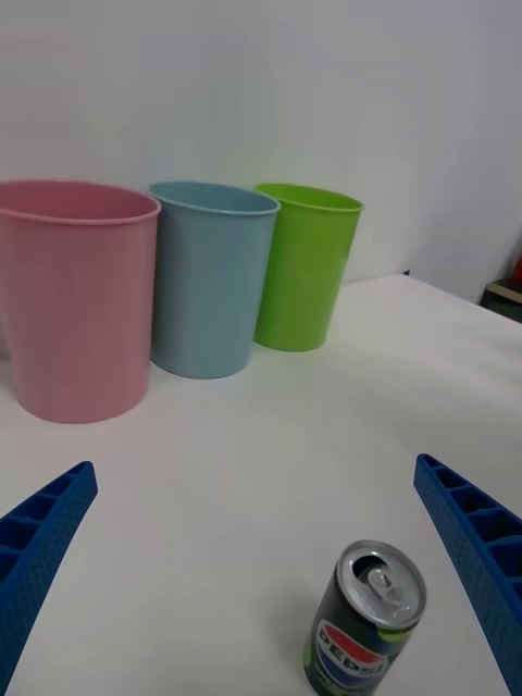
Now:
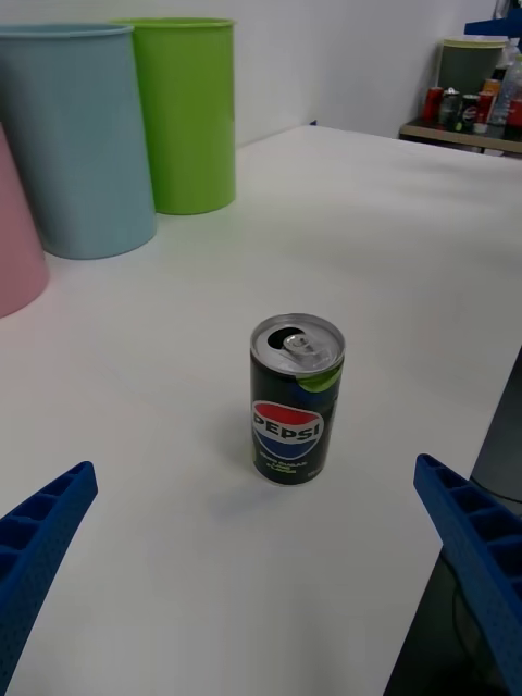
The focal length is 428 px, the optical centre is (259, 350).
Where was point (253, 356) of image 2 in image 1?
[337, 581]
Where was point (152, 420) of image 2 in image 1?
[214, 580]
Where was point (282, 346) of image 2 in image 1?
[366, 580]
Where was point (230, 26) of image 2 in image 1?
[358, 212]
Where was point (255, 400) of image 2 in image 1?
[325, 619]
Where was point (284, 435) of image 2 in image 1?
[346, 664]
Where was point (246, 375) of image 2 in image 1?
[309, 553]
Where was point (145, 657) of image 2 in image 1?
out of view
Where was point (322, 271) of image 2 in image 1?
[397, 447]
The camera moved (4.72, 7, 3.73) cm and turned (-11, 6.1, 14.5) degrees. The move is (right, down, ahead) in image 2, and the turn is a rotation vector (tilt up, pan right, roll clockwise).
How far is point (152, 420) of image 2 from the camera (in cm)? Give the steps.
Same point in image 1: (214, 580)
Lens distortion: small
With the camera's turn undone = (214, 580) rotated by (11, -6.1, -14.5) degrees = (219, 494)
Disparity in y = 494 - 420 = 74 px
Pixels from centre = 494 - 350 = 144 px
Depth = (focal length * move down - pixels from centre * move ahead) / disparity = (428 * 7 - 144 * 3.73) / 74 = (2996 - 537.12) / 74 = 2458.88 / 74 = 33.2 cm
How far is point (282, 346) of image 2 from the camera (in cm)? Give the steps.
Same point in image 1: (366, 580)
Lens distortion: small
With the camera's turn undone = (366, 580) rotated by (11, -6.1, -14.5) degrees = (352, 455)
Disparity in y = 455 - 346 = 109 px
Pixels from centre = 455 - 350 = 105 px
Depth = (focal length * move down - pixels from centre * move ahead) / disparity = (428 * 7 - 105 * 3.73) / 109 = (2996 - 391.65) / 109 = 2604.35 / 109 = 23.9 cm
